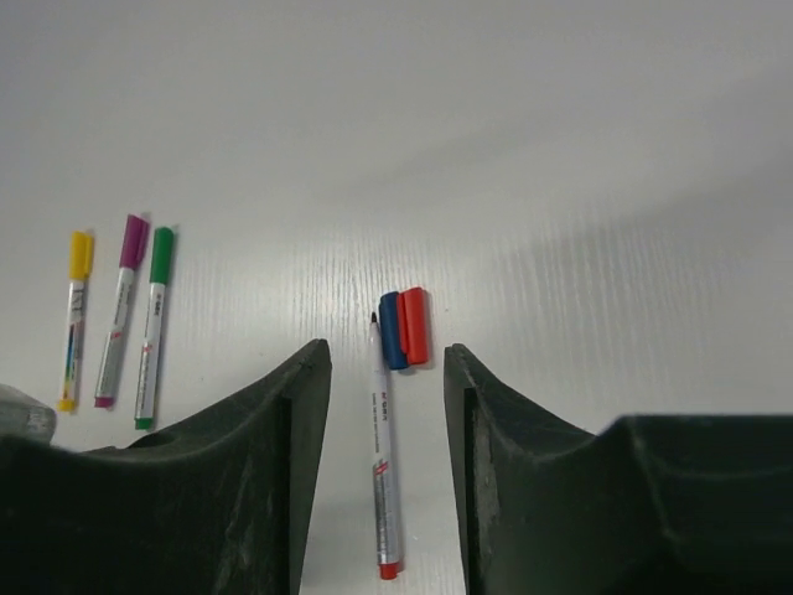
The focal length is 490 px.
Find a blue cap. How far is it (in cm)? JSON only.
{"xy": [393, 330], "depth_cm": 26.2}
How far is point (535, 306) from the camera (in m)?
0.245
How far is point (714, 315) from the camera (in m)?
0.215
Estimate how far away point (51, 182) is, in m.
0.429
